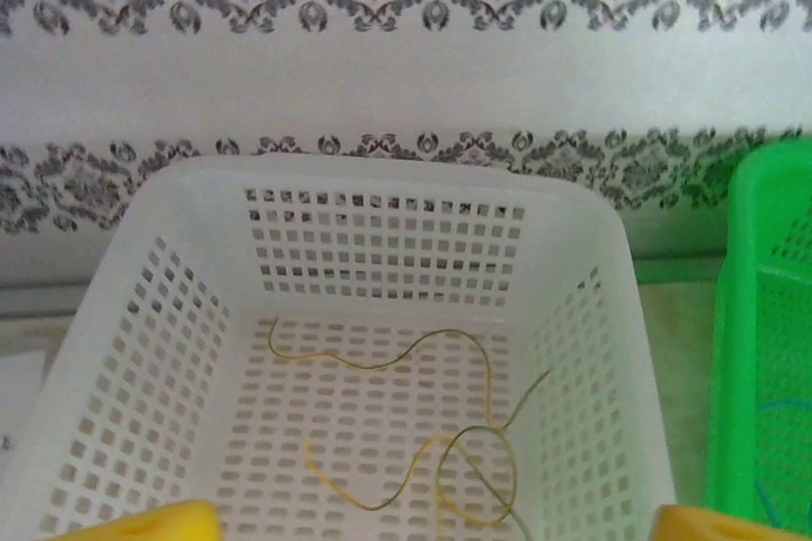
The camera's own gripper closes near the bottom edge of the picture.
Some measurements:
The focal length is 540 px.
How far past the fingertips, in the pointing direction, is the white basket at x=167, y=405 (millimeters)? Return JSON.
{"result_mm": 175}
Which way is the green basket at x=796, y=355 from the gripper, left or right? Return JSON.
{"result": "right"}
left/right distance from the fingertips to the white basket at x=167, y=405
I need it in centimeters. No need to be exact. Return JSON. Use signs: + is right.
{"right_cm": -15}
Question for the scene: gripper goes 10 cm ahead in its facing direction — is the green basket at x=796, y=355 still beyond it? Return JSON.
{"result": true}
